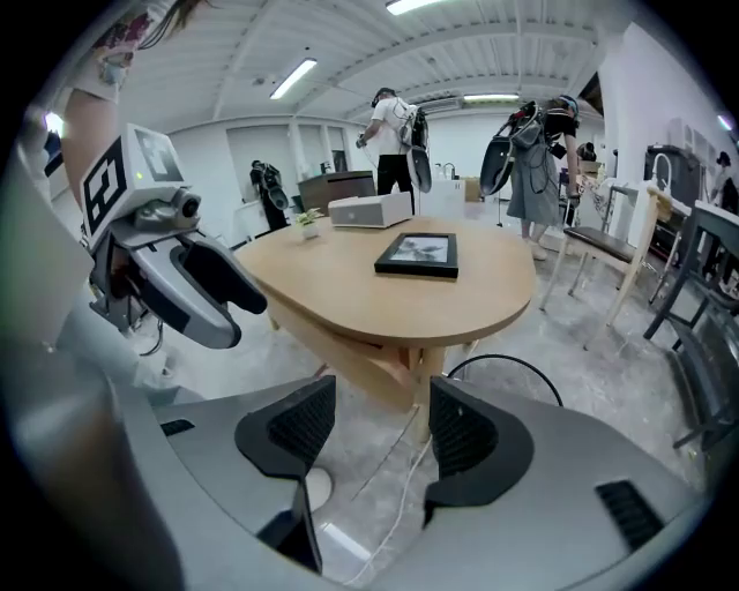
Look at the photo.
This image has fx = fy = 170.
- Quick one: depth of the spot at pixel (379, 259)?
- About 25.1 cm
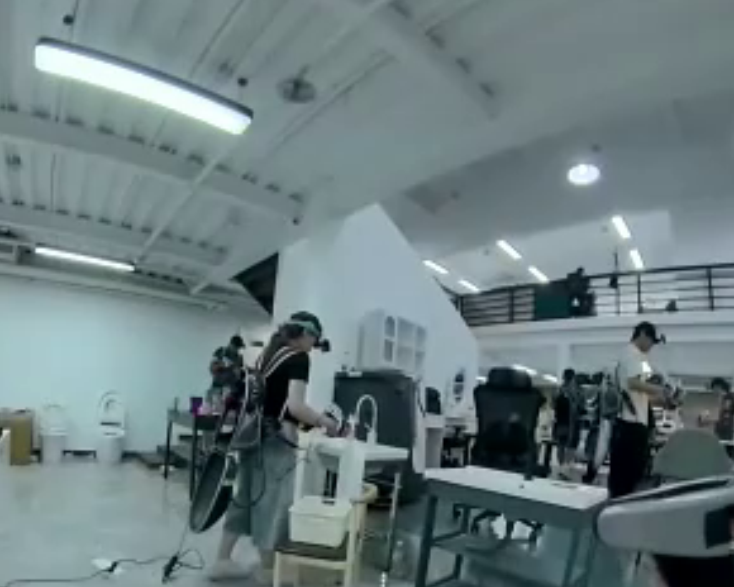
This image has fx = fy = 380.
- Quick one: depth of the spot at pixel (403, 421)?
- About 262.7 cm
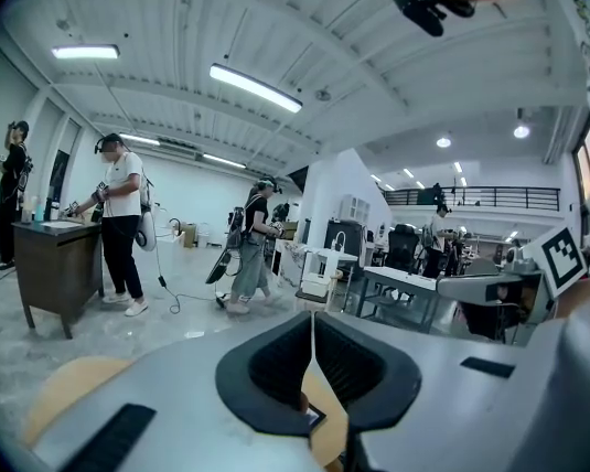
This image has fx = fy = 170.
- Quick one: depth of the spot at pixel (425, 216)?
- About 469.1 cm
